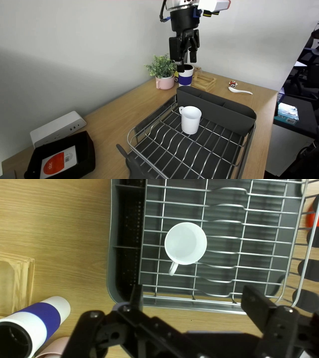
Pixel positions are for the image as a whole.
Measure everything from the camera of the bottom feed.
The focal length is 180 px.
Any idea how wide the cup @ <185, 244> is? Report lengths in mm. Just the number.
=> 74
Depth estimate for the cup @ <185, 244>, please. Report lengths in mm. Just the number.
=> 319
